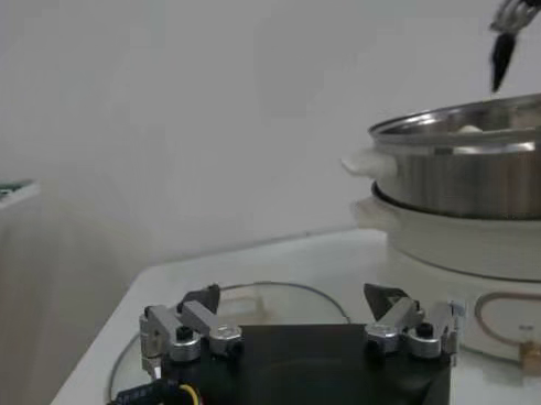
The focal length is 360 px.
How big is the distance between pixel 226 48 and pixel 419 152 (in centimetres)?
44.8

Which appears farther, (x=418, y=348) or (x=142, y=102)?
(x=142, y=102)

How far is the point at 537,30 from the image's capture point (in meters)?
0.643

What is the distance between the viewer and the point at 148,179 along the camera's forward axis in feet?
2.333

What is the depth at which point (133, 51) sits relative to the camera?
0.651 meters

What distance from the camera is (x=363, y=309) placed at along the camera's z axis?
0.457 meters

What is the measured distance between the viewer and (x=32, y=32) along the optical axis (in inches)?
25.26

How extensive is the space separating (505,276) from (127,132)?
63.6 centimetres

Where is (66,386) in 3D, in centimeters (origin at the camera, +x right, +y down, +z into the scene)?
(-23.7, 21.5, 41.6)

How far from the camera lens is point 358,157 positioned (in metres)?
0.400

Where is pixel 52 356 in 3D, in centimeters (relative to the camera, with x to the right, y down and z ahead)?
(-49.0, 34.5, 80.5)

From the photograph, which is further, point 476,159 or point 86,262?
point 86,262

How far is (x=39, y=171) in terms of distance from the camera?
70.5cm

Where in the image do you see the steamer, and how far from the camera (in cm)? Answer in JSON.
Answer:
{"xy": [502, 187], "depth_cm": 28.6}

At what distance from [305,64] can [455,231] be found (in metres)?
0.447

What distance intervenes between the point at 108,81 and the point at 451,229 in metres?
0.620

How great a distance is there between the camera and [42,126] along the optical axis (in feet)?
2.241
